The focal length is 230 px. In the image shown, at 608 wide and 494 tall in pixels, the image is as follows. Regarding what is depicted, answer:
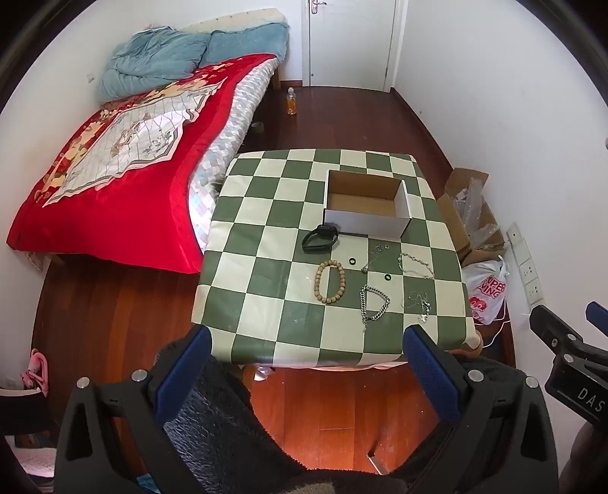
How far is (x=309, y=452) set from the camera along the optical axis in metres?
0.602

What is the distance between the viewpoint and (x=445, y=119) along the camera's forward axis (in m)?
1.161

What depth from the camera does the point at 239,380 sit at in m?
0.375

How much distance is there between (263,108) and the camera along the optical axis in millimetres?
1696

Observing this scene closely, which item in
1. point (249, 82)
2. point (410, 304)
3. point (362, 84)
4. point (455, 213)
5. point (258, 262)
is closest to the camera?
point (410, 304)

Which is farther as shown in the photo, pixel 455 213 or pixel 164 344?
pixel 455 213

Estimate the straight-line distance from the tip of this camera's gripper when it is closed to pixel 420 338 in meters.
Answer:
0.065

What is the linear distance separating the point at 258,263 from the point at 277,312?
11.2 cm

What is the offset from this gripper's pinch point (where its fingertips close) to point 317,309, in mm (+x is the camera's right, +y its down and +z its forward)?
(22, 61, 290)

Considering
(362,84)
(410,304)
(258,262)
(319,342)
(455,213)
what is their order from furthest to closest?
(362,84)
(455,213)
(258,262)
(410,304)
(319,342)

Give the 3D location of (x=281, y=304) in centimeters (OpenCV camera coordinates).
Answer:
(-4.5, 8.7, 42.7)

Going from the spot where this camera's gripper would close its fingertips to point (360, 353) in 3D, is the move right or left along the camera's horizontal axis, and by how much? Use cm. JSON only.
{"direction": "right", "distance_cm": 9.8}

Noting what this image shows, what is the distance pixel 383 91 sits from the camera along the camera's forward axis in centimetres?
197.0

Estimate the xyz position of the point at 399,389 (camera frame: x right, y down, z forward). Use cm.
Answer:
(34.7, 48.4, 70.8)

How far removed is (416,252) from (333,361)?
0.970 ft

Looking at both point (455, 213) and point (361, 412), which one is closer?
point (361, 412)

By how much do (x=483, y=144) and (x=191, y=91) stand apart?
158.9 cm

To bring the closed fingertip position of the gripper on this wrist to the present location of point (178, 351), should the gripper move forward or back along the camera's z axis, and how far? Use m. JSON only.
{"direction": "back", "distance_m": 0.052}

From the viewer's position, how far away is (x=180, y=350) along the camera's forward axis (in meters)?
0.080

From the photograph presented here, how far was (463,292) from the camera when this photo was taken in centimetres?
42.7

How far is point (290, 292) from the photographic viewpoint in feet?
1.439

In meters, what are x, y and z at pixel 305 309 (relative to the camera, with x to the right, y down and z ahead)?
(0.000, 0.096, 0.421)

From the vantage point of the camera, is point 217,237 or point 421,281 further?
point 217,237

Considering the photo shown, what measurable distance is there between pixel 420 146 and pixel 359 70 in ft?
3.901

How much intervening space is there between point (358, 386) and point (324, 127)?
1.611 metres

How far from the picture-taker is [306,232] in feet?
1.651

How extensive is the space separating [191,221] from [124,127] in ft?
3.161
